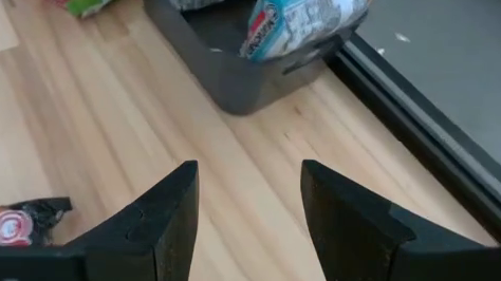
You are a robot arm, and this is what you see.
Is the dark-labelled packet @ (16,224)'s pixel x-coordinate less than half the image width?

Yes.

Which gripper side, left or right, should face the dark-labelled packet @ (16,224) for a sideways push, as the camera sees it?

Left.

